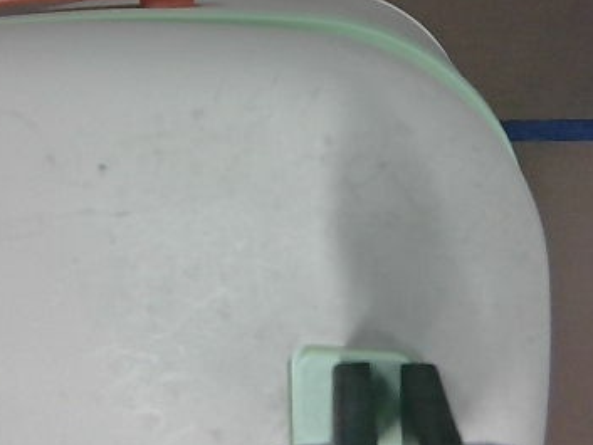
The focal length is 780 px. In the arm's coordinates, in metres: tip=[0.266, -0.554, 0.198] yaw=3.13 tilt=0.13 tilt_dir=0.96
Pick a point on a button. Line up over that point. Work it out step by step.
Button: at (316, 373)
Spot straight below the gripper: (388, 170)
Gap right in the image ≈ -0.015 m
Gap up in the image ≈ 0.007 m (measured parallel to the ground, though from here the point appears below the landing spot)
Image right, in the arm's axes = (cos(yaw), sin(yaw)) = (cos(3.13), sin(3.13)) = (-1.000, 0.012)
Image up, in the arm's axes = (-sin(yaw), cos(yaw)) = (-0.012, -1.000)
Move = gap right × image right + gap up × image up = -0.015 × (-1.000, 0.012) + 0.007 × (-0.012, -1.000) = (0.015, -0.007) m
Target = tip + move = (0.266, -0.554) + (0.015, -0.007) = (0.281, -0.561) m
Length of the move = √(0.015² + (-0.007)²) = 0.017 m
Lined up already (within 0.02 m)? 0.017 < 0.02, so yes
